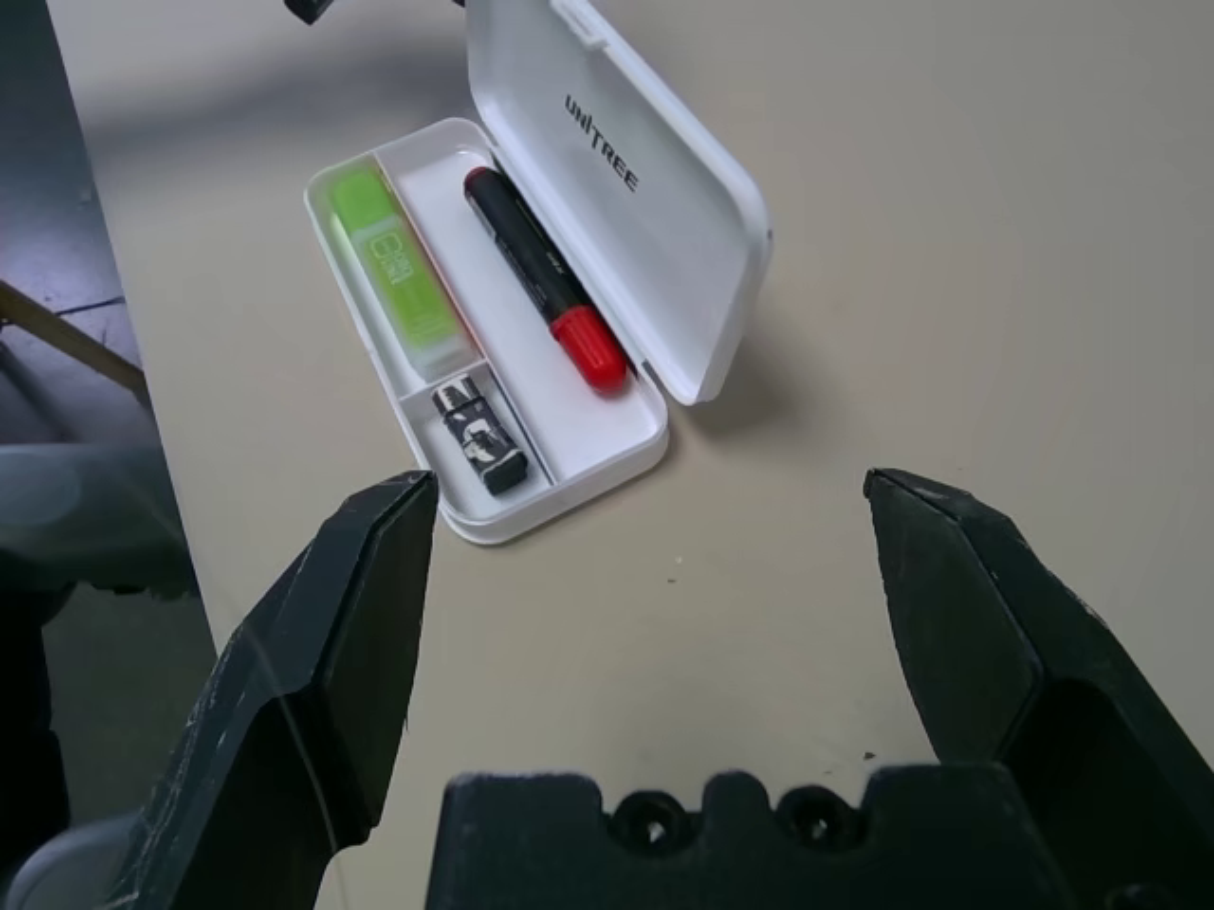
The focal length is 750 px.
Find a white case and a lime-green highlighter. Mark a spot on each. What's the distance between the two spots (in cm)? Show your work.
White case: at (655, 217), depth ≈ 26.5 cm
Lime-green highlighter: at (414, 302), depth ≈ 29.8 cm
Gap across the image ≈ 9.6 cm
Depth gap = 29.8 - 26.5 = 3.3 cm
Distance = sqrt(gap across the image^2 + depth gap^2) = sqrt(9.6^2 + 3.3^2) = 10.2 cm
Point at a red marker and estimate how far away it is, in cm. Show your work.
Location: (558, 294)
Opposite edges: (529, 291), (568, 266)
Apparent size = sqrt((568 - 529)^2 + (291 - 266)^2) = 46 px
True size ≈ 1.8 cm
Depth = focal length * true size / apparent size = 750 * 1.8 / 46 = 29.3 cm
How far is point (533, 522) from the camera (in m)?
0.26
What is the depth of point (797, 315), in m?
0.30
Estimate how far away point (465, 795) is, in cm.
6.1
